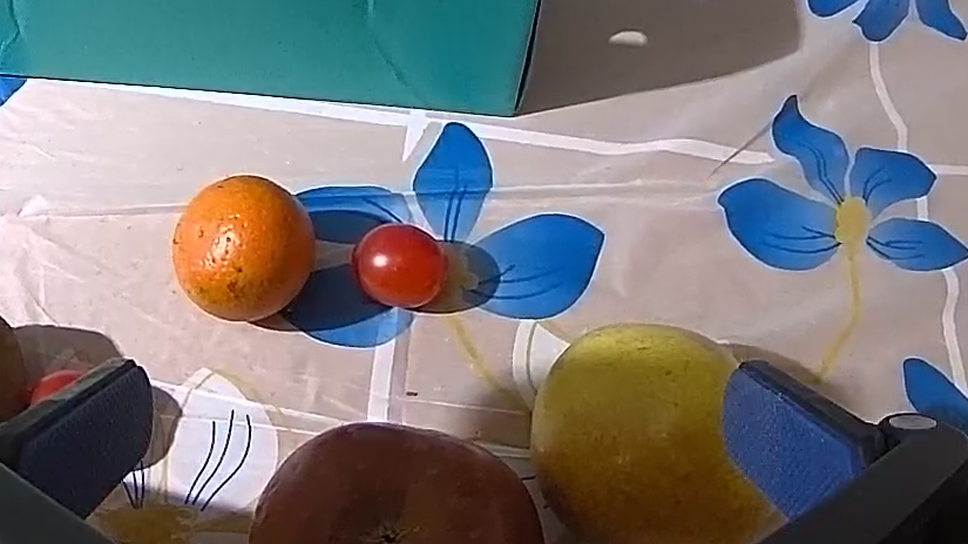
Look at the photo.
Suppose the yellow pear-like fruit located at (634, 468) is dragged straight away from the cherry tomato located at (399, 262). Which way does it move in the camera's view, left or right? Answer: right
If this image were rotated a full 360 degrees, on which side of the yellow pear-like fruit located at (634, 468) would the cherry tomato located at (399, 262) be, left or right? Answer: left
